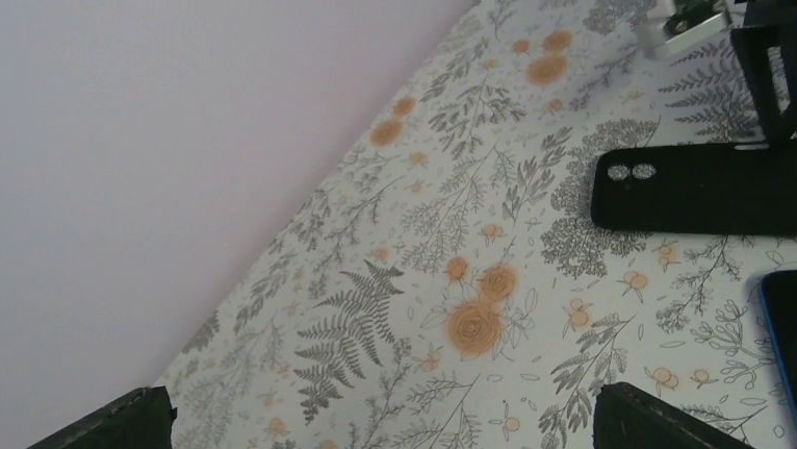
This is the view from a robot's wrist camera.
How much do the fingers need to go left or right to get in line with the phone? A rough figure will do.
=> Just about 244 mm to the right.
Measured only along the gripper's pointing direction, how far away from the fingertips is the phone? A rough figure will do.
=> Estimated 165 mm.
